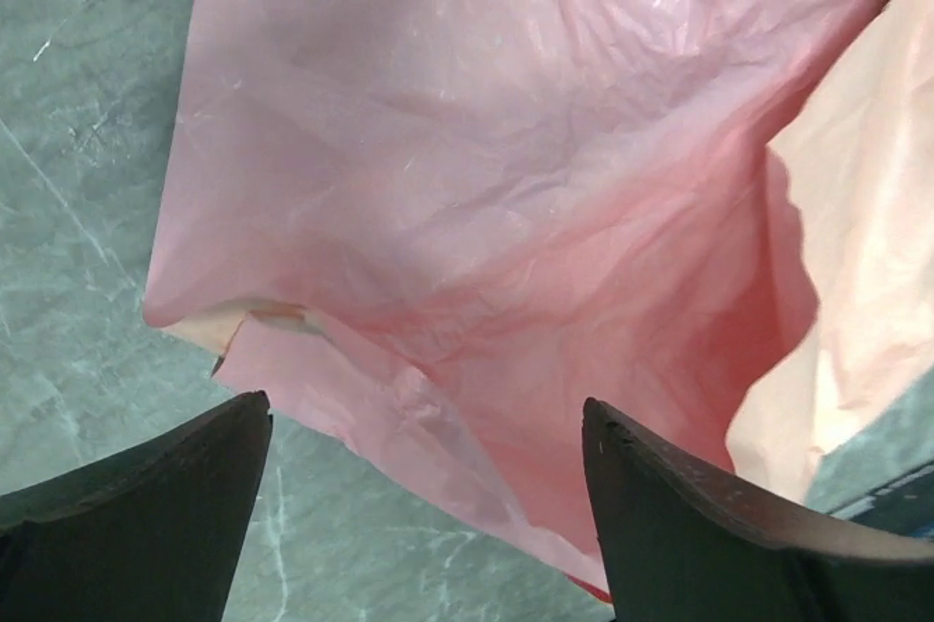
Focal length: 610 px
[request] The pink paper at (477, 227): how far in front of the fingers, along the direction the hand points (centimetres)?
[reply] 9.4
[request] Is the target, the pink paper at (477, 227), left or right of where the fingers are?
[reply] right
